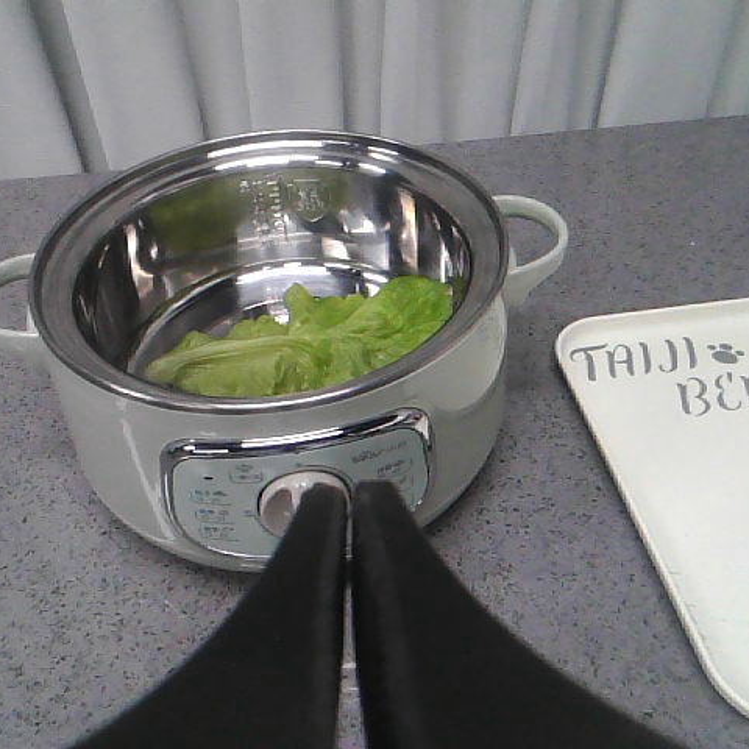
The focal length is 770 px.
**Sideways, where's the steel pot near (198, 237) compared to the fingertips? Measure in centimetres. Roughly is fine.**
Left: 8 centimetres

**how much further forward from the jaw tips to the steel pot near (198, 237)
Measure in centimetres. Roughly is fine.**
37 centimetres

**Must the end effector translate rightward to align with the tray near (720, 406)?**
Yes

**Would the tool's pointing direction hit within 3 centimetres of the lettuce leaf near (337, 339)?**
No

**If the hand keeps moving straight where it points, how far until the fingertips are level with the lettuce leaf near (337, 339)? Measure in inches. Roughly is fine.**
11 inches

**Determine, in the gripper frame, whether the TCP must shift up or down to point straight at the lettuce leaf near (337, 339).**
Down

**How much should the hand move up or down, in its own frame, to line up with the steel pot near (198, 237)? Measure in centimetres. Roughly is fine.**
Down: 4 centimetres

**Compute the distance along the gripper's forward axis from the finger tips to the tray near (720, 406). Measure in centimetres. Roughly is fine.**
31 centimetres

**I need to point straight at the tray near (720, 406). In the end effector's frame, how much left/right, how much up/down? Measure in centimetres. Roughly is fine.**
Right: 23 centimetres, then down: 13 centimetres

